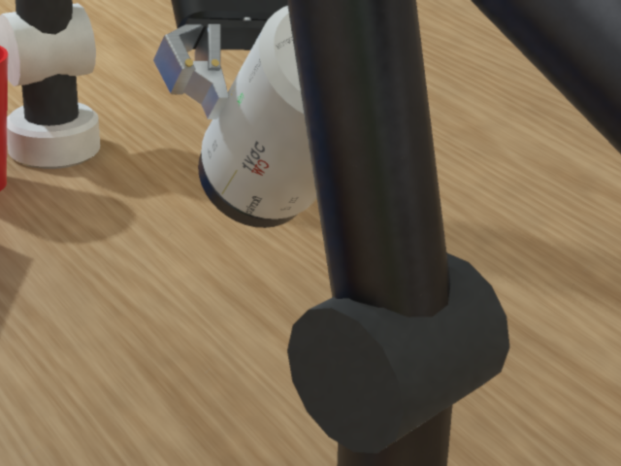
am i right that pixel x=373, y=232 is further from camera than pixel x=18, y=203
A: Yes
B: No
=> B
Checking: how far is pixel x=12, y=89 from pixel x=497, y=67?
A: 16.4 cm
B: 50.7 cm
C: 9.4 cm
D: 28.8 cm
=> B
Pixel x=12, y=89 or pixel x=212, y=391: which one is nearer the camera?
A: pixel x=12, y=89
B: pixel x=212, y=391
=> B
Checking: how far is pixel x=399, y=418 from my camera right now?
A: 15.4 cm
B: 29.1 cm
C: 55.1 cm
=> C
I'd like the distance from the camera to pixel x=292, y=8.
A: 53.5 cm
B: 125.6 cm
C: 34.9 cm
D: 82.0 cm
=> A
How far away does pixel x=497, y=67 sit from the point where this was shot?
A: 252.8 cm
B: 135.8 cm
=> B
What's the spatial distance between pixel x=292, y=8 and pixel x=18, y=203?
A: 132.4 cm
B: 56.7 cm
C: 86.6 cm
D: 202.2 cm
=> B
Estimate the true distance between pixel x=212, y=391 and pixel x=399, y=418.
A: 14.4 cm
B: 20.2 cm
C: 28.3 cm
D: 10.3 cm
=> C
